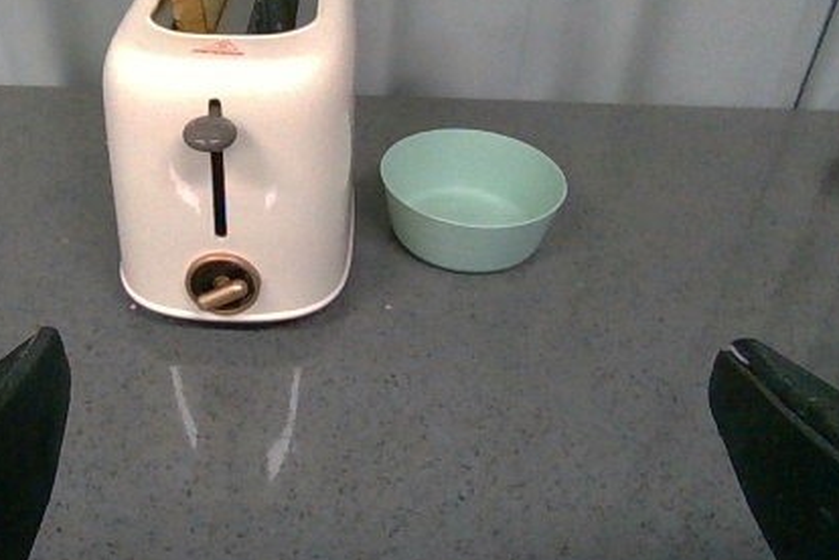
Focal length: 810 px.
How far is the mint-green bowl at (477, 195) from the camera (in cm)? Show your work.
Actual size: about 11.3 cm
Edges: (388, 200), (562, 200)
Size in pixels = 562 - 388 = 174 px
Depth = focal length * actual size / size in pixels = 810 * 11.3 / 174 = 52.6 cm
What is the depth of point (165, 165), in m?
0.396
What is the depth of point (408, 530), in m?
0.352
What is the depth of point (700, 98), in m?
0.732
